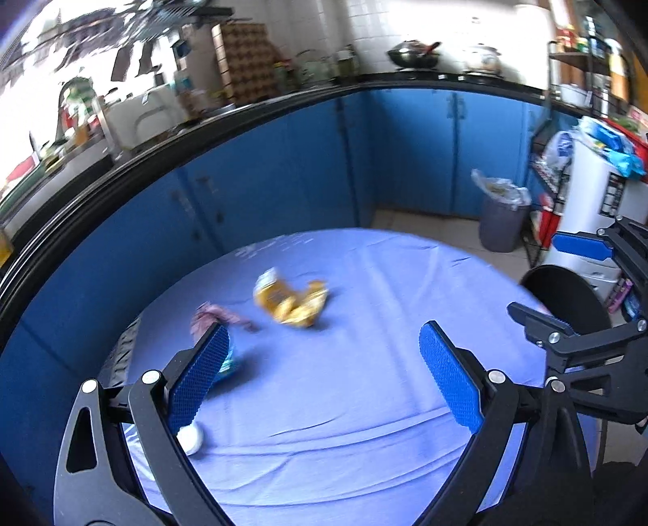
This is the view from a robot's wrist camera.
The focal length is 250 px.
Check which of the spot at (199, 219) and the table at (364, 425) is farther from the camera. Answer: the spot at (199, 219)
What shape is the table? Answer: The table looks round.
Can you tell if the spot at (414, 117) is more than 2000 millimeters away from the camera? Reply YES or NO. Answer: NO
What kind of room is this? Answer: It is a kitchen with a dark counter running along the walls.
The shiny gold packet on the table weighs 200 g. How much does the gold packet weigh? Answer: 200 g
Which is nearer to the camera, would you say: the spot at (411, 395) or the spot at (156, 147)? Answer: the spot at (411, 395)
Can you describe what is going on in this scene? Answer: Black gripper jaws with blue pads reach over a table covered in a blue-purple cloth. A shiny gold packet, a crumpled pinkish wrapper and a few other small items lie on the cloth. Behind it are blue cabinets, a dark counter with a pan on it, and a bin with a plastic liner.
